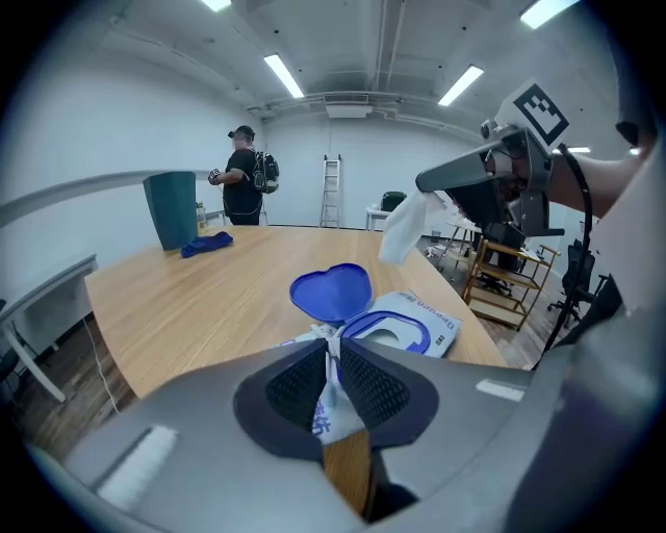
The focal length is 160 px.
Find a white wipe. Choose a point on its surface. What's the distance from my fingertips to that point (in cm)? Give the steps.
Where the fingertips would meet: pixel (343, 334), depth ≈ 11.0 cm
White wipe: pixel (405, 225), depth ≈ 18.9 cm
Forward = object depth - fingertip depth = 18.9 - 11.0 = 7.9 cm
Right of the fingertips ≈ 8.6 cm
Down from the fingertips ≈ -10.1 cm
Straight-line distance = √(forward² + right² + down²) = √(7.9² + 8.6² + (-10.1)²) = 15.4 cm
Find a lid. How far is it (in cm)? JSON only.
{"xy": [334, 292], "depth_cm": 18.5}
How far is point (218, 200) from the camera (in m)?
2.491
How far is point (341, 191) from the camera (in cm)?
360.2
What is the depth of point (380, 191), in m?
3.442
